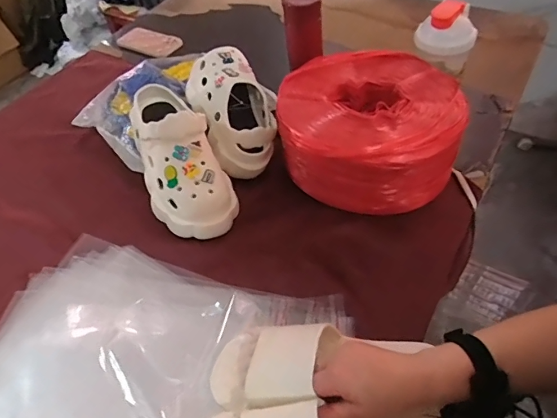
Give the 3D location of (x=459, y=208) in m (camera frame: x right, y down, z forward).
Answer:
(0.285, 0.000, 0.662)

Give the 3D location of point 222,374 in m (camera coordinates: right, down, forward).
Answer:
(-0.066, 0.195, 0.505)

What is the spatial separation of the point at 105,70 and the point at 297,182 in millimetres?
655

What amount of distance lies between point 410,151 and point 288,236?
0.22 meters

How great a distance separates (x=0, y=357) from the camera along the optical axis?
0.58 meters

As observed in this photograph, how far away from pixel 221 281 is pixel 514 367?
0.38 meters

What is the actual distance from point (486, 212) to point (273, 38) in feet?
3.21

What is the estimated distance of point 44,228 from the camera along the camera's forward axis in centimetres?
77.7

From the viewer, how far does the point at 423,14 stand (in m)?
1.13

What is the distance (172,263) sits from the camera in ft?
2.15

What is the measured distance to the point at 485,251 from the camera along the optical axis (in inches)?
61.12

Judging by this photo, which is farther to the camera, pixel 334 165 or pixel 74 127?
pixel 74 127

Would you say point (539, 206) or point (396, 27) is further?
point (539, 206)

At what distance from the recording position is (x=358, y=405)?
405 mm

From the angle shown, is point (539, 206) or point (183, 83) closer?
point (183, 83)

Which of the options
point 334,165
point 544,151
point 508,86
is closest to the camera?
point 334,165

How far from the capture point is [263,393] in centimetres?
45.3

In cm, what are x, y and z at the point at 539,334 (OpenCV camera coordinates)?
(27.3, 13.1, 43.8)

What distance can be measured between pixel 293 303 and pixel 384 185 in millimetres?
217

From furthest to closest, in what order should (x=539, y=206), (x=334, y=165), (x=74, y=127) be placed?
(x=539, y=206) → (x=74, y=127) → (x=334, y=165)

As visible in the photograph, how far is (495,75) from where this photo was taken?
3.702ft

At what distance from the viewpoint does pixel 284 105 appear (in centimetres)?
67.7

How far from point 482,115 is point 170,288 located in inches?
26.00
